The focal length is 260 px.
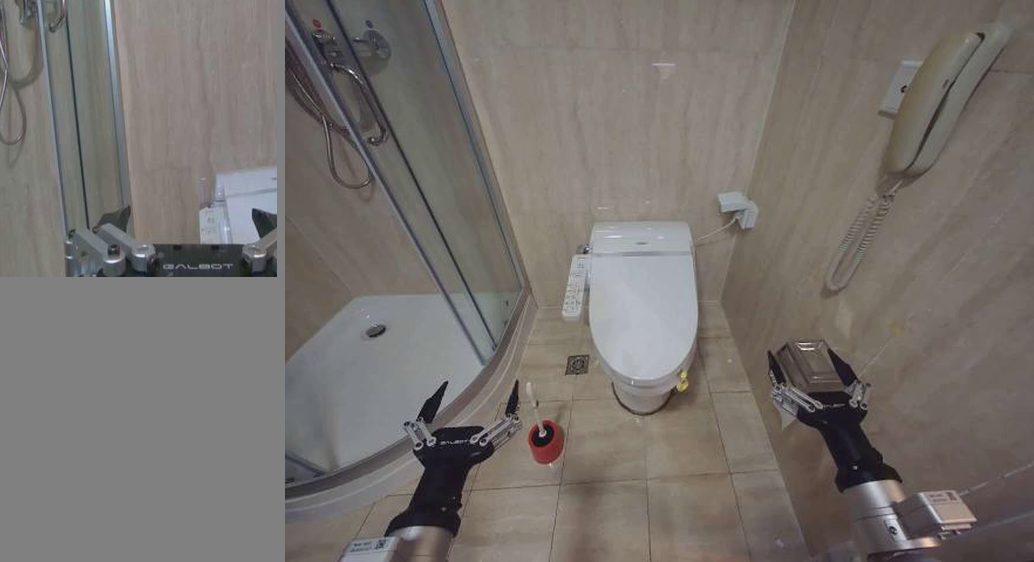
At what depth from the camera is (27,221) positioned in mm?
1296

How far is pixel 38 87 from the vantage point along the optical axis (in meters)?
1.22

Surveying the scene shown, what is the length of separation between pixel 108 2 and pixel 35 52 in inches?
14.53

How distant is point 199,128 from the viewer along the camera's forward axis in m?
1.08

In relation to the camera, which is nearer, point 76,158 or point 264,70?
point 76,158

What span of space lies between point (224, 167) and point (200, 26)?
462mm

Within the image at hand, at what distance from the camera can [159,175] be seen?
1.12 meters

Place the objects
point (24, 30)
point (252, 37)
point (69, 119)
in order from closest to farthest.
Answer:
point (69, 119) < point (252, 37) < point (24, 30)

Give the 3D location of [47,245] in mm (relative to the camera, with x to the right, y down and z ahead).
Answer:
(-413, 374, 1277)

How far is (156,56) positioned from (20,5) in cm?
58.9

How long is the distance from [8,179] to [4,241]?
224 mm

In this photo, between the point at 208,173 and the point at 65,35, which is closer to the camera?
the point at 65,35

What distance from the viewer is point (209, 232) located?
75.8 centimetres

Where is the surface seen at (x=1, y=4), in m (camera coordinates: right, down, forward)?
(-0.575, -0.430, 1.198)

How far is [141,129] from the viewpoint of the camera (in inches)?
44.49

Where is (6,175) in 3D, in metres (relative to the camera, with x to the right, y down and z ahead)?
(-0.596, 0.129, 1.297)

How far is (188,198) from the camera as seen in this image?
43.47 inches

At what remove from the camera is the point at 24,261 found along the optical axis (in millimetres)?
1318

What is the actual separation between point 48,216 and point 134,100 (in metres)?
0.57

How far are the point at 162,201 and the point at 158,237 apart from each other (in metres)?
0.12

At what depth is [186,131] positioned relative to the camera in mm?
1093

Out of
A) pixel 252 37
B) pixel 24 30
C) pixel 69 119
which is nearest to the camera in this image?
pixel 69 119

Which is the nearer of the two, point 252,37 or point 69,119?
point 69,119
